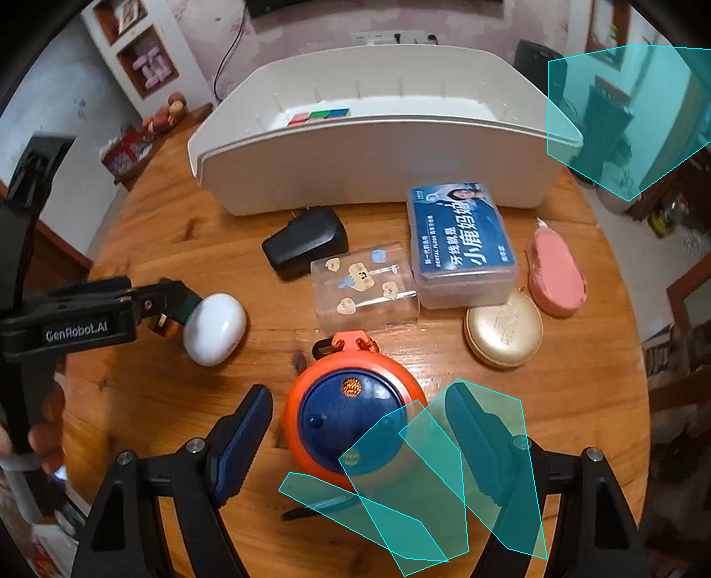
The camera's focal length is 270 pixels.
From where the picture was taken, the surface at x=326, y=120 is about 14.5 cm away.
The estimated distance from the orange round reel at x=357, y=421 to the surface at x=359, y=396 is 1.2 cm.
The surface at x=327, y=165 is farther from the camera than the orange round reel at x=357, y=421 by 6.1 cm.
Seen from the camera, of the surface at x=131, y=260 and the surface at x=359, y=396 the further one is the surface at x=131, y=260.
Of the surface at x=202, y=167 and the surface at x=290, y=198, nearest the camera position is the surface at x=202, y=167.
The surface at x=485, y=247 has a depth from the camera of 13.7 cm.
